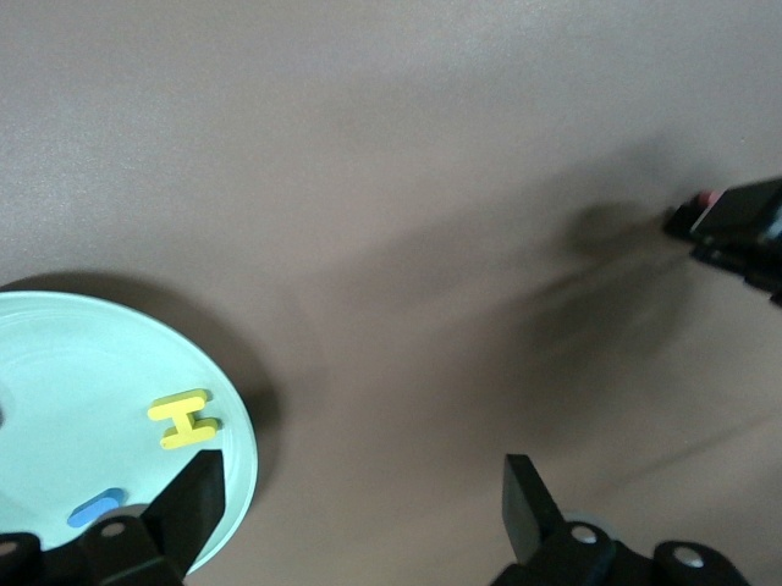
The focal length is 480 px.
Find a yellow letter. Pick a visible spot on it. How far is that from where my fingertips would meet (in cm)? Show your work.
Where the fingertips would meet: pixel (365, 477), depth ≈ 16.4 cm
Yellow letter: pixel (183, 419), depth ≈ 26.8 cm
Ahead = object depth - fingertip depth = 26.8 - 16.4 = 10.4 cm
Right of the fingertips ≈ -11.0 cm
Down from the fingertips ≈ 0.7 cm
Straight-line distance = sqrt(ahead^2 + right^2 + down^2) = sqrt(10.4^2 + (-11.0)^2 + 0.7^2) = 15.2 cm
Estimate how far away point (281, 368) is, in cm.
28.2
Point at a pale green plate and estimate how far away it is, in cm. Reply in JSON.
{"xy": [75, 366], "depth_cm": 25.5}
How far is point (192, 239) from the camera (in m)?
0.249
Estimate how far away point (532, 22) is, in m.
0.246
